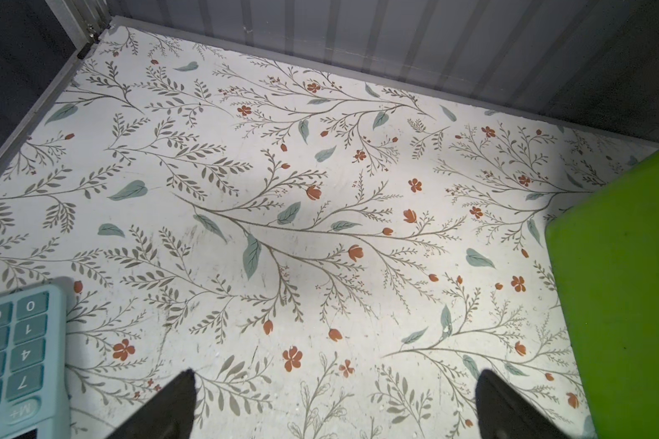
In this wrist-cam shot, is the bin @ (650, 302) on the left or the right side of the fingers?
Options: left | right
right
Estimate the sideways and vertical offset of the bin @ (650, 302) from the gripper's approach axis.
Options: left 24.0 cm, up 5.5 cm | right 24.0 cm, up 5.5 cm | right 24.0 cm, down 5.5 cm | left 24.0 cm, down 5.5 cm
right 24.0 cm, down 5.5 cm
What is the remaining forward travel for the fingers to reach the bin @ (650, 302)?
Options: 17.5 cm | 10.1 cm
10.1 cm
